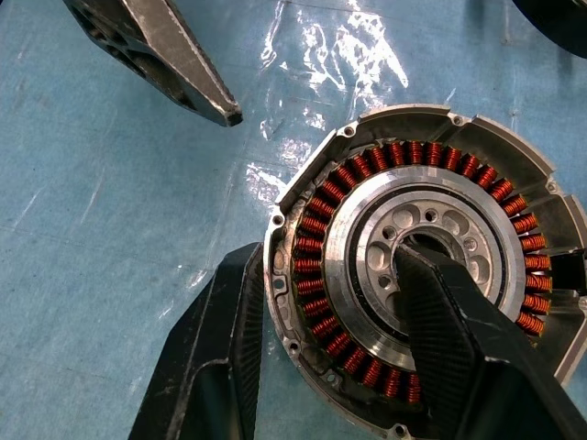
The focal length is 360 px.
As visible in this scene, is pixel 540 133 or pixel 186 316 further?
pixel 540 133

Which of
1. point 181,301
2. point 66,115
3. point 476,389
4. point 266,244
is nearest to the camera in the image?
point 476,389

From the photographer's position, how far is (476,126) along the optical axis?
0.355 ft

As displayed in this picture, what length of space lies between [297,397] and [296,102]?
0.109m

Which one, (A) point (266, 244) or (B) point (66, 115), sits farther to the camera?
(B) point (66, 115)

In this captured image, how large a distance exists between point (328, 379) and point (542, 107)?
0.140 meters

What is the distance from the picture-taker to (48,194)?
0.443 feet

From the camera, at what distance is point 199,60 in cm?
7.5

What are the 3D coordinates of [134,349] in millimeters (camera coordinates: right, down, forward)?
(-52, 42, 119)

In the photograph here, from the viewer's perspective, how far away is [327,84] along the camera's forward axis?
0.491 ft

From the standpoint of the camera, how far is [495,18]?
16.2cm

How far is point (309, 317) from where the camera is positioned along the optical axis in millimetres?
104

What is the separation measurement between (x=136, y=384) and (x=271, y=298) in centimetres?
5.6

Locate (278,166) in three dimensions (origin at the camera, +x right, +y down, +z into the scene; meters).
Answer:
(-0.004, -0.022, 0.138)

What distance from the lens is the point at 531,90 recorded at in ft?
0.498

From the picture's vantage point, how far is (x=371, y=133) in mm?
114

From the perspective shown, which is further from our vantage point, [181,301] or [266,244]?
[181,301]

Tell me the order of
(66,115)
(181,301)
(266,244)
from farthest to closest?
(66,115), (181,301), (266,244)

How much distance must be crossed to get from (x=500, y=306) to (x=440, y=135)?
0.054m

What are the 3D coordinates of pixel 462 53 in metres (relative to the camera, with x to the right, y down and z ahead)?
(0.075, -0.074, 0.156)

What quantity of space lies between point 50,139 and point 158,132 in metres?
0.043

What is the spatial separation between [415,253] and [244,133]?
8.1 cm

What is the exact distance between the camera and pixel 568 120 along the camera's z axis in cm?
14.8
